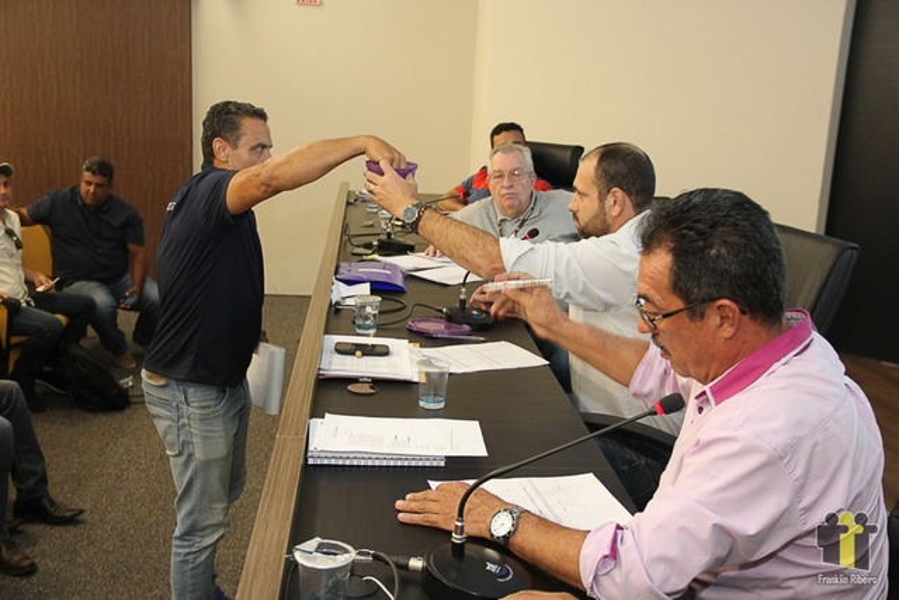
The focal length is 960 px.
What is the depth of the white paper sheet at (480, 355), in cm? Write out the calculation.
Edge pixels: (413, 352), (547, 363)
Physical size across the line of sight ≈ 37.1 cm
Size in pixels = √((547 - 413)² + (363 - 352)²) = 134 px
Depth = focal length × physical size / size in pixels = 960 × 37.1 / 134 = 265.8 cm
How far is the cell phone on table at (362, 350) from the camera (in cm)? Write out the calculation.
Edge pixels: (334, 348), (390, 351)
Physical size across the line of sight ≈ 14.8 cm
Size in pixels = √((390 - 334)² + (351 - 348)²) = 56 px
Depth = focal length × physical size / size in pixels = 960 × 14.8 / 56 = 253.7 cm
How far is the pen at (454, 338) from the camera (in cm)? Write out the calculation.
Edge pixels: (430, 338), (486, 338)
Physical size across the line of sight ≈ 16.4 cm
Size in pixels = 486 - 430 = 56 px
Depth = focal length × physical size / size in pixels = 960 × 16.4 / 56 = 281.1 cm
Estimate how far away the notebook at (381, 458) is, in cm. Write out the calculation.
Edge pixels: (306, 452), (445, 458)
Physical size across the line of sight ≈ 27.2 cm
Size in pixels = √((445 - 306)² + (458 - 452)²) = 139 px
Depth = focal length × physical size / size in pixels = 960 × 27.2 / 139 = 187.9 cm
